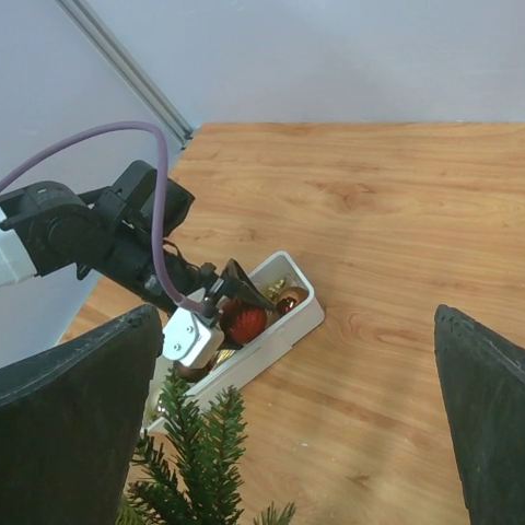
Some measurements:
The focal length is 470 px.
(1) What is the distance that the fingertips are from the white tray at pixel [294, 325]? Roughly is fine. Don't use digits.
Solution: Four hundred twenty-four millimetres
